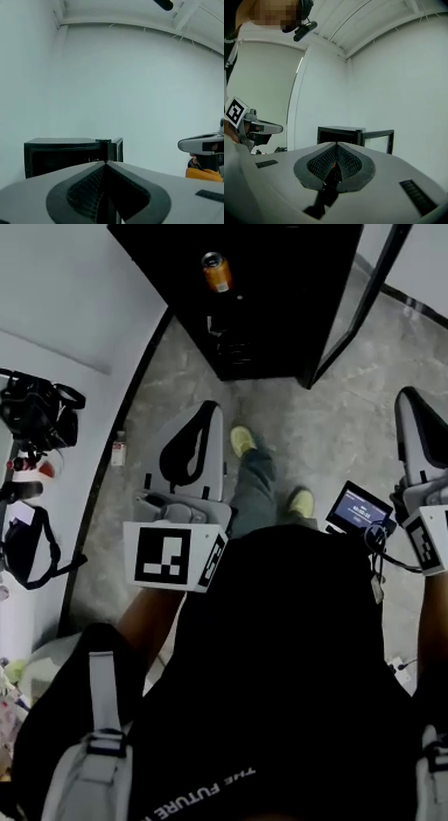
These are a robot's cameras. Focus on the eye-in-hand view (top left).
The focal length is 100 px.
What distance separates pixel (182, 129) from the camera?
4ft
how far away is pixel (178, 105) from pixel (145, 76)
2ft
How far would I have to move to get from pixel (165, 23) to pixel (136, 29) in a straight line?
2ft
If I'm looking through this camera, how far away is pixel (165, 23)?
4ft
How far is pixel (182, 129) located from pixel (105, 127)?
4ft
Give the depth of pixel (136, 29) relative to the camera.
5ft
